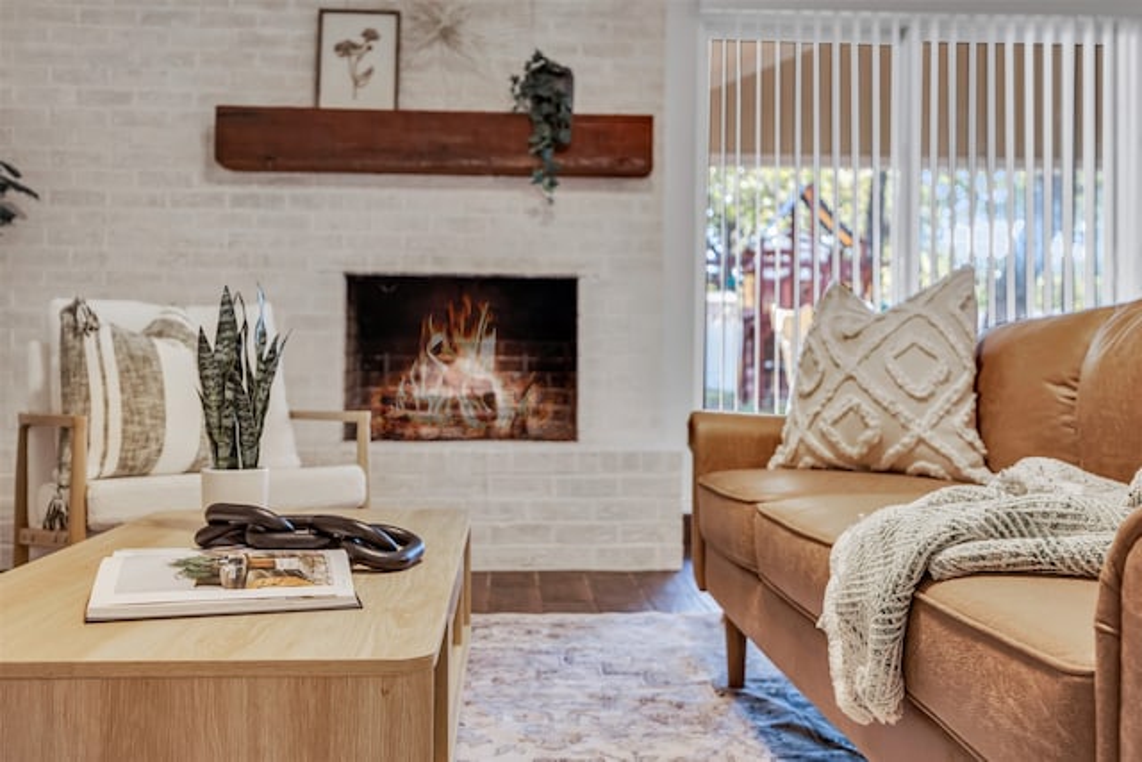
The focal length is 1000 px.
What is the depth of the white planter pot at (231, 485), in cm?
192.9
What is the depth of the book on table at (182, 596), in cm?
124.5
